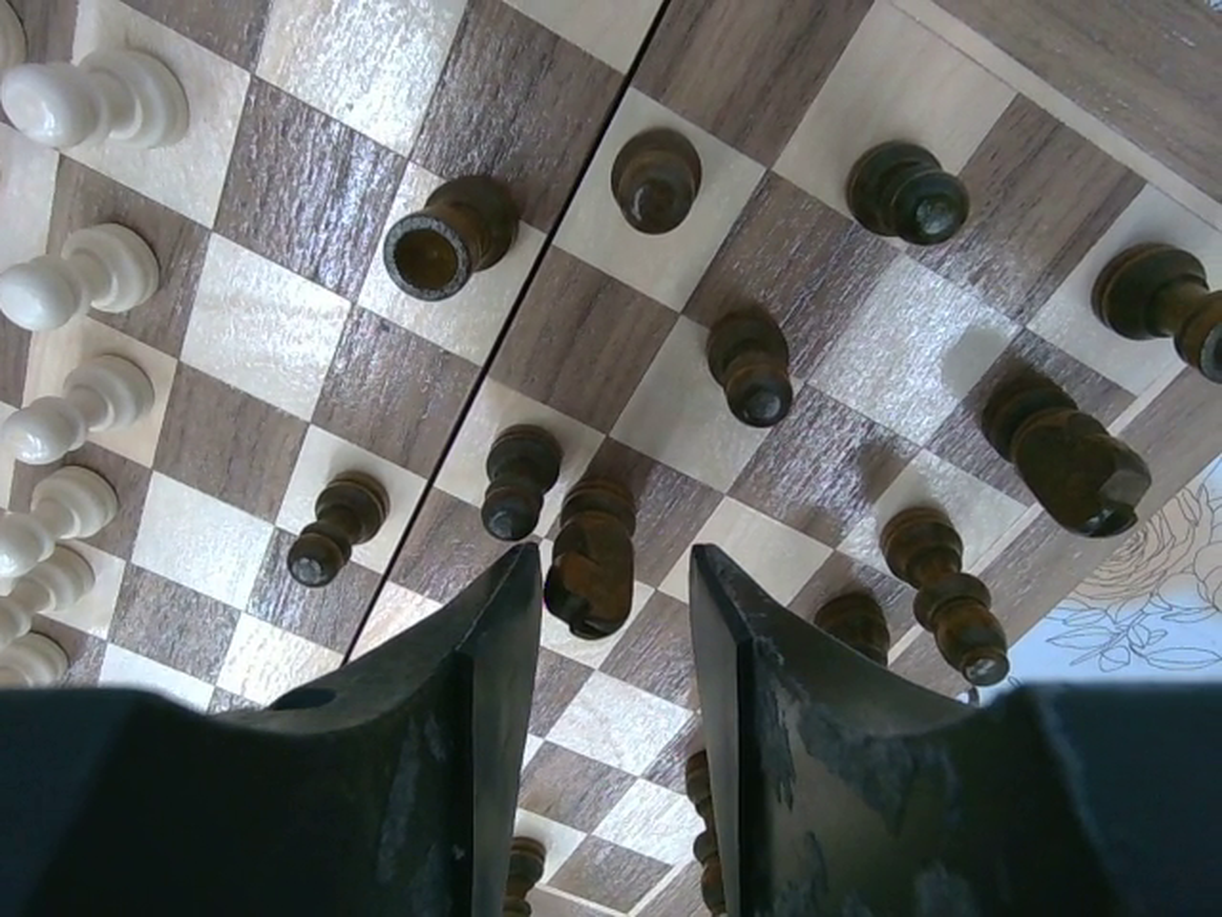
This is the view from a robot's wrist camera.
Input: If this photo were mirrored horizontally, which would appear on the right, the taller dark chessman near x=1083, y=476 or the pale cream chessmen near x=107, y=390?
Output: the pale cream chessmen
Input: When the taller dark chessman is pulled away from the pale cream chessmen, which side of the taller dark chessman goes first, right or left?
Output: right
